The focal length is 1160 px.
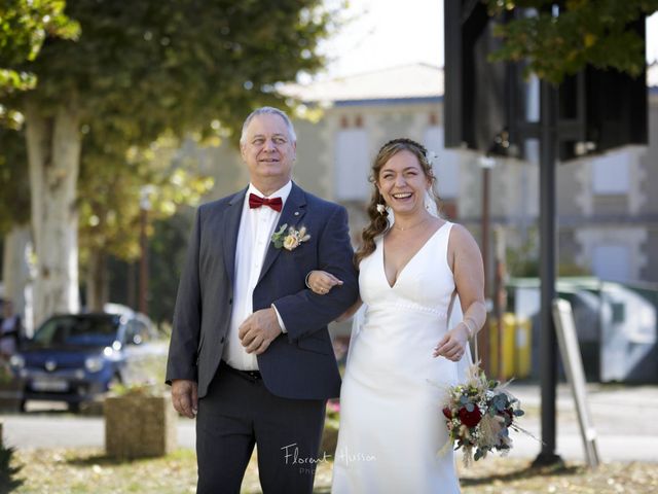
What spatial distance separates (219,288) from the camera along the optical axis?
16.6 feet

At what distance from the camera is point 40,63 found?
18.2m

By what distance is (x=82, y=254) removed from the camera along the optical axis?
36281mm

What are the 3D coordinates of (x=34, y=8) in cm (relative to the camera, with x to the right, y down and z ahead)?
(-211, -171, 831)

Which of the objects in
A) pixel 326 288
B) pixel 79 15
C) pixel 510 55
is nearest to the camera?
pixel 326 288

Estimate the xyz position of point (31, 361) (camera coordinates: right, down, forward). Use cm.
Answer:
(-463, 178, 1805)

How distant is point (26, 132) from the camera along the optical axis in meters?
21.6

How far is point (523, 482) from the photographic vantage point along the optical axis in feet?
30.3

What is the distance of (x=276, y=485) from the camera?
4996mm

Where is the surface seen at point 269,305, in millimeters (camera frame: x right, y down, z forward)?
(-255, 250, 5000)

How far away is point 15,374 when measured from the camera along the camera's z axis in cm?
1797

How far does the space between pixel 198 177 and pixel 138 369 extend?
14.8 meters

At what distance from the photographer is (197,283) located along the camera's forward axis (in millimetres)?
5234

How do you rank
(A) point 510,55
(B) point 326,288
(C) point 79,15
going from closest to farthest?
(B) point 326,288 < (A) point 510,55 < (C) point 79,15

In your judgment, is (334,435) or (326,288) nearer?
(326,288)

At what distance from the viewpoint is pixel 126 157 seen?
1011 inches

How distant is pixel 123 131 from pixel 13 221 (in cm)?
755

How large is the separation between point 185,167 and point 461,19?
2894 centimetres

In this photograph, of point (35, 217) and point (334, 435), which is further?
point (35, 217)

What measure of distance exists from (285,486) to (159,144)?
68.4ft

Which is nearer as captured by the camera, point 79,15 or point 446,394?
point 446,394

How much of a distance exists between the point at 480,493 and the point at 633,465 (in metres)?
2.27

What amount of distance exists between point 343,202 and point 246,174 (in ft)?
13.4
